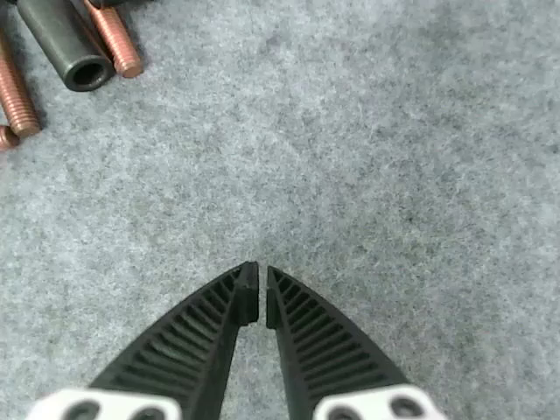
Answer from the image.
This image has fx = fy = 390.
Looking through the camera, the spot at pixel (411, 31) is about 14.7cm away.
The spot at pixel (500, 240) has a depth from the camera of 13.8cm.
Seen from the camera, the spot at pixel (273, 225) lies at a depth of 14.1cm.
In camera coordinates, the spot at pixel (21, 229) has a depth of 14.2cm.
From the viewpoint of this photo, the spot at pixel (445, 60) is 14.6cm away.
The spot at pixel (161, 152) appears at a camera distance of 14.4cm.
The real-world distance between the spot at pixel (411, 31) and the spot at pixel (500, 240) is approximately 8.2cm.
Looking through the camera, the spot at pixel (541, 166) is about 14.1cm away.
